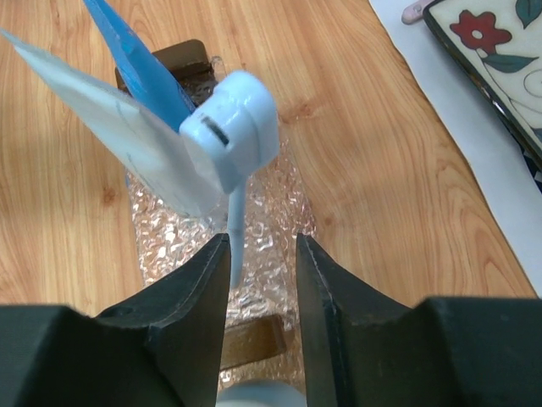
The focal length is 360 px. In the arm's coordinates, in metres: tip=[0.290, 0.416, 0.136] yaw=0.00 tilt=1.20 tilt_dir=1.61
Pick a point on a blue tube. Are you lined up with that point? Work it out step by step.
Blue tube: at (154, 88)
Where the gripper would land if it went straight down: (247, 245)
Error right in the image ≈ -0.042 m
Error up in the image ≈ 0.072 m
Image right, in the arm's axes = (cos(yaw), sin(yaw)) = (cos(0.00), sin(0.00)) = (1.000, 0.000)
Image up, in the arm's axes = (-sin(yaw), cos(yaw)) = (0.000, 1.000)
Move = error right × image right + error up × image up = -0.042 × (1.000, 0.000) + 0.072 × (0.000, 1.000) = (-0.042, 0.072) m
Target = tip + move = (0.290, 0.416) + (-0.042, 0.072) = (0.248, 0.488) m
Distance to move = √((-0.042)² + 0.072²) = 0.083 m
Lined up (within 0.02 m)? 0.083 ≥ 0.02, so no
